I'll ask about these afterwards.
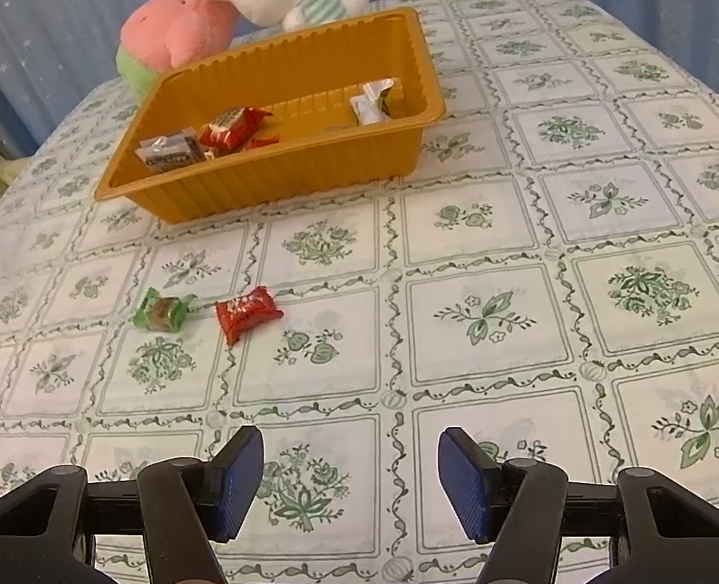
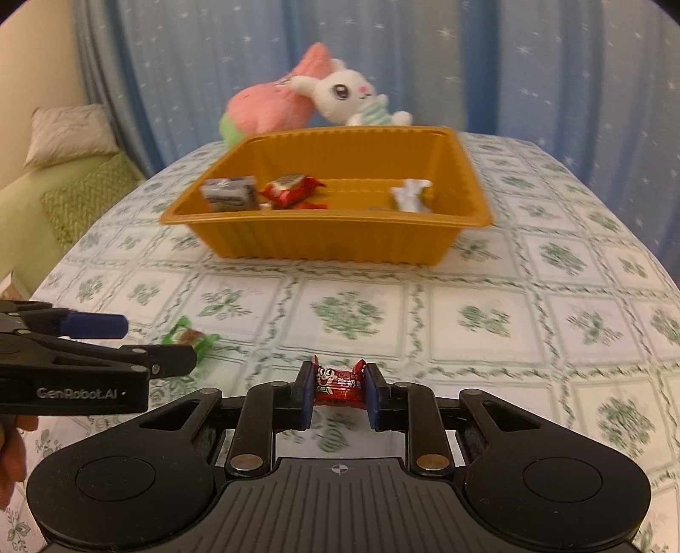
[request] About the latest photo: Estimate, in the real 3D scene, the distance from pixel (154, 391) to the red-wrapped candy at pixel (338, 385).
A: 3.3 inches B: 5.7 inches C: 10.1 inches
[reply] B
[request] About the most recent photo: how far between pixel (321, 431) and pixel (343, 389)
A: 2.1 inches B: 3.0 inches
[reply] A
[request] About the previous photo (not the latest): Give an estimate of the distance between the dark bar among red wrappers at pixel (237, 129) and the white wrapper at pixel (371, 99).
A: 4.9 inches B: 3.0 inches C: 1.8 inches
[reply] A
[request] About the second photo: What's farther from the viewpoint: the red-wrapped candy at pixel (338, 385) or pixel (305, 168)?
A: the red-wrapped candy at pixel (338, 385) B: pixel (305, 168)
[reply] B
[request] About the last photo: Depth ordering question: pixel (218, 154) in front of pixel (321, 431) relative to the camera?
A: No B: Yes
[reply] A
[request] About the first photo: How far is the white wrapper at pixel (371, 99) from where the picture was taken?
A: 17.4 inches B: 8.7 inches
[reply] A
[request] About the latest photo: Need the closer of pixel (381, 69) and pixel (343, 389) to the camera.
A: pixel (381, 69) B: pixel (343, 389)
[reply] B
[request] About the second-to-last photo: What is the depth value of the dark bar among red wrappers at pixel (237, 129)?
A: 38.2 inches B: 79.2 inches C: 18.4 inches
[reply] C
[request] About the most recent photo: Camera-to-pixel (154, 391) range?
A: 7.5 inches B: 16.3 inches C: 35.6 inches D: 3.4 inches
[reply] A
